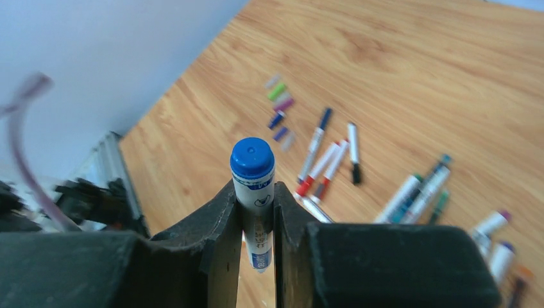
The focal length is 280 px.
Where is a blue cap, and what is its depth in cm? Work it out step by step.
Location: (252, 156)
Edges: (230, 158), (274, 158)
Span in pixels = 274 - 230 = 44 px
Actual span: about 1.5 cm
Distance from the camera = focal length * actual span / span in pixels = 280 * 1.5 / 44 = 9.5 cm
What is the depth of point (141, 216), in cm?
60.9
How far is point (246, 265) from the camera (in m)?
0.436
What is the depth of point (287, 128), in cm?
50.8
